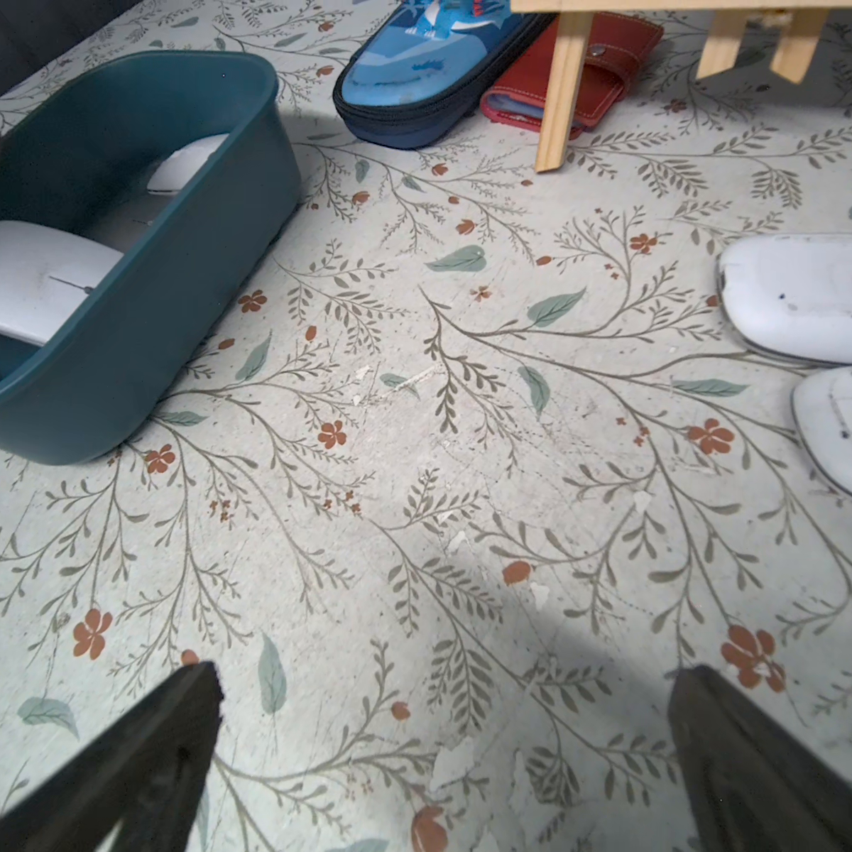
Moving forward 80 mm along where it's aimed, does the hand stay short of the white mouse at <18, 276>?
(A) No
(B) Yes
(B)
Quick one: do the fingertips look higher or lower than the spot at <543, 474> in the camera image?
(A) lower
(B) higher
(A)
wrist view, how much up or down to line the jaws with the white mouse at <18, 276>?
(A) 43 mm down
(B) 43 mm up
(B)
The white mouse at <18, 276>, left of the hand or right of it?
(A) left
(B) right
(A)
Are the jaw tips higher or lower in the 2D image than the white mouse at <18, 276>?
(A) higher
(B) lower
(B)
